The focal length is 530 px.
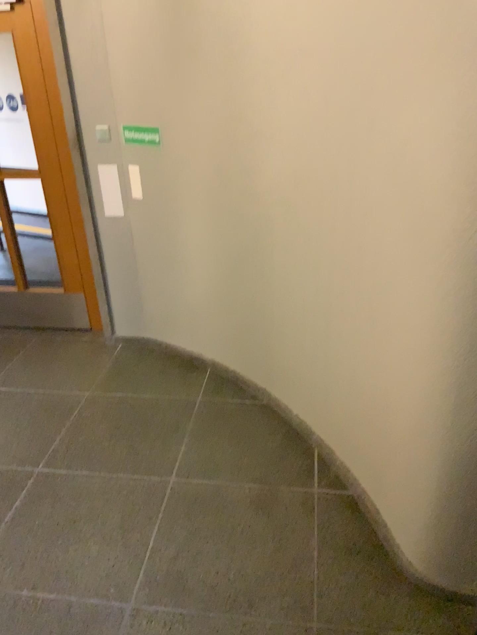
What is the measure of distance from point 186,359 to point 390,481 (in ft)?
6.09

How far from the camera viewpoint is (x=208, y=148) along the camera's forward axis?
289 centimetres

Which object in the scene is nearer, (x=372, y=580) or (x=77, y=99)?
(x=372, y=580)

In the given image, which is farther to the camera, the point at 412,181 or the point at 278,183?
the point at 278,183

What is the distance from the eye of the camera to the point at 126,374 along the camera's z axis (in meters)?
3.59

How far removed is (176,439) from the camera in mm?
2975

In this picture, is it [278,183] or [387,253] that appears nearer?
[387,253]

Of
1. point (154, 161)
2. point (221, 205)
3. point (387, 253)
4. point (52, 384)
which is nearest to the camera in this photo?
point (387, 253)

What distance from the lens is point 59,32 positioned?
3.13m

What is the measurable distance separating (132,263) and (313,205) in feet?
5.48

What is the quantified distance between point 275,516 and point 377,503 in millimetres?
475

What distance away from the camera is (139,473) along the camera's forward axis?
8.98ft

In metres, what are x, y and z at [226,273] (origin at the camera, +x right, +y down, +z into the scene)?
(-0.07, -0.23, 3.14)

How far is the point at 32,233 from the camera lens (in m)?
3.90

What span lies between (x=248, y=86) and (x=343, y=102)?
673mm

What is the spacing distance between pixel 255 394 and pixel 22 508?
1.44 meters

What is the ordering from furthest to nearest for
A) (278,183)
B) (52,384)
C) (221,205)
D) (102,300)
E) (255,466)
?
(102,300), (52,384), (221,205), (255,466), (278,183)

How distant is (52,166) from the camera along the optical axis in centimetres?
359

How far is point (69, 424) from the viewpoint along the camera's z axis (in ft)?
10.2

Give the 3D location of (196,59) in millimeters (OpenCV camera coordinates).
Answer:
(-213, -1303, 2730)

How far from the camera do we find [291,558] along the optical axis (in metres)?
2.26

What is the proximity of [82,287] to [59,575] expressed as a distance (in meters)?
2.17

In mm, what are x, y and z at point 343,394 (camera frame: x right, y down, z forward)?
(496, 396, 2482)
